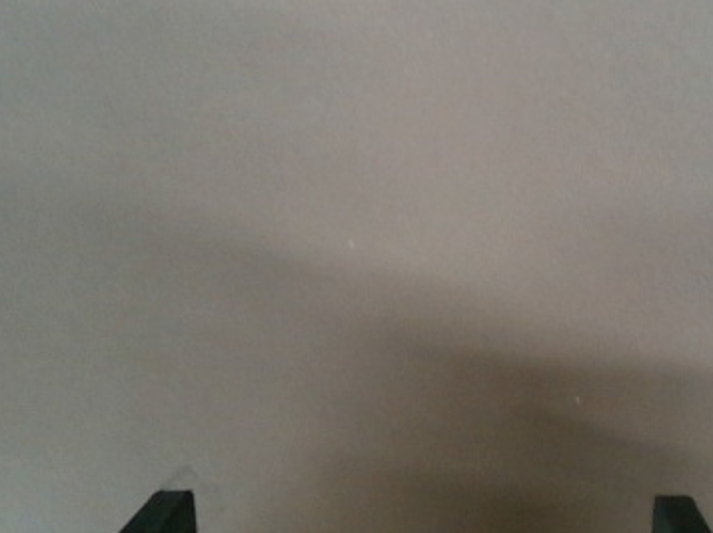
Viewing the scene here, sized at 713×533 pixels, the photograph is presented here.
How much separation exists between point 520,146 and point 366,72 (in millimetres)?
55

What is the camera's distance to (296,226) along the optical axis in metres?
0.268

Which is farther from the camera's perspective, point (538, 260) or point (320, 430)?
point (320, 430)

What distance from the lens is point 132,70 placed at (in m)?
0.263

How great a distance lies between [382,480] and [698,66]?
7.22 inches

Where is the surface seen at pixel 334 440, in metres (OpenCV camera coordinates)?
(-0.007, 0.064, 0.291)

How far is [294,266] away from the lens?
0.273 meters

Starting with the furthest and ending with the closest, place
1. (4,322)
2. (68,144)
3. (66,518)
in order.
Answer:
(66,518), (4,322), (68,144)

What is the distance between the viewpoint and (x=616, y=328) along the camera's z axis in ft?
0.845

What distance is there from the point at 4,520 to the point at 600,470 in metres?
0.233

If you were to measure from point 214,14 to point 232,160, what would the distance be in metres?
0.047

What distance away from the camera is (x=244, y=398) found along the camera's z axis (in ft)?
0.959

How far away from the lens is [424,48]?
0.242 m

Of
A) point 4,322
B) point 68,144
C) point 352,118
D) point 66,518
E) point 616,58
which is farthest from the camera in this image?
point 66,518

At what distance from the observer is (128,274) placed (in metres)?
0.286

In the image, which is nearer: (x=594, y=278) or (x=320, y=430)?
(x=594, y=278)

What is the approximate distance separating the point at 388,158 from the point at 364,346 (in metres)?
0.068

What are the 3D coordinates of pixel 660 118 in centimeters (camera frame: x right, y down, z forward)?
(9.6, -4.7, 23.4)

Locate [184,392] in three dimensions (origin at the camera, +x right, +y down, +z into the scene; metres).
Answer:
(-0.062, 0.046, 0.296)

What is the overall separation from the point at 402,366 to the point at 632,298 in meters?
0.084

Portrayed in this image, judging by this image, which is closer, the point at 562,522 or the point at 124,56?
the point at 124,56

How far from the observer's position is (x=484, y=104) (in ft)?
0.798

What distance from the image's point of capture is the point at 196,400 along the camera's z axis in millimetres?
296
